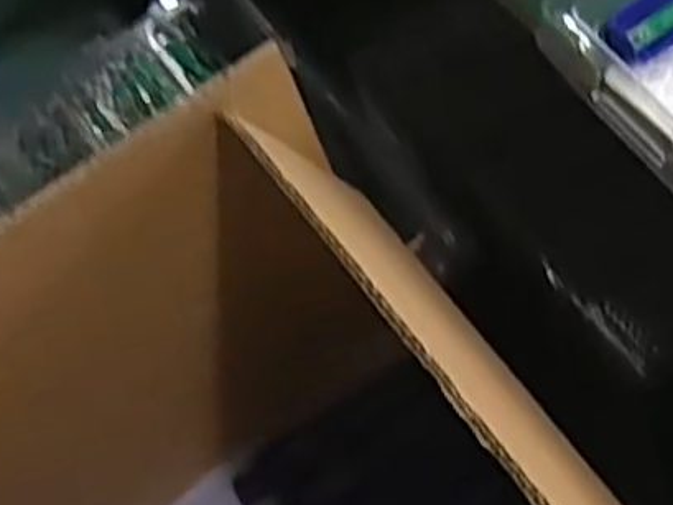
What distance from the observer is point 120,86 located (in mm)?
1065

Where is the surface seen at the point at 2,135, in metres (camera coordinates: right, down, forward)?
(-0.333, -0.125, 1.075)

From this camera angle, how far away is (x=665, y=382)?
3.261ft

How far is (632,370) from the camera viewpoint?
1.01 meters

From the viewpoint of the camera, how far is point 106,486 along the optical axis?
3.032ft

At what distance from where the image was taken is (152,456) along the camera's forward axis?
93.6 cm

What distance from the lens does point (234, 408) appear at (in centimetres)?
71.9

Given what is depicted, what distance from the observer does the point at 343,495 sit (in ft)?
2.65

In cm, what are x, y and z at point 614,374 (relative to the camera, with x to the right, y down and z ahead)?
(29.5, 12.7, 102.7)

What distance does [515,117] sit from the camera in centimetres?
103.3

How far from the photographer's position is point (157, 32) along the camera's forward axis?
1060 mm

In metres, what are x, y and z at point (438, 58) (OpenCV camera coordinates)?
(0.114, -0.212, 1.059)
